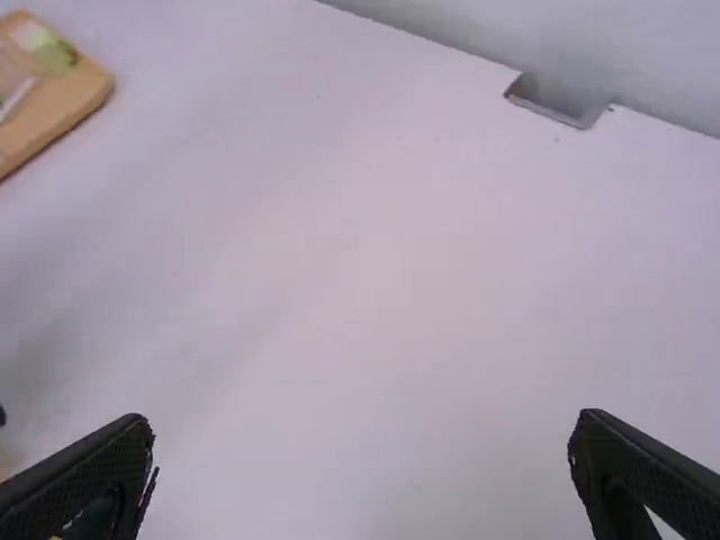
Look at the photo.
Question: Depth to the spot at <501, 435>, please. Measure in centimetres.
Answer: Maybe 20.9 cm.

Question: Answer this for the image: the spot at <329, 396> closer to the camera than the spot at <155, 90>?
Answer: yes

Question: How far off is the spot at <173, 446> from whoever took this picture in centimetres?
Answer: About 23.9 cm from the camera.

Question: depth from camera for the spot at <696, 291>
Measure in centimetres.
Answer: That's 22.2 cm.

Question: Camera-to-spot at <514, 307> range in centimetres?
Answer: I'd say 23.8 cm.

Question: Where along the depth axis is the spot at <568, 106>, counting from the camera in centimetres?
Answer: 31.0 cm or so.

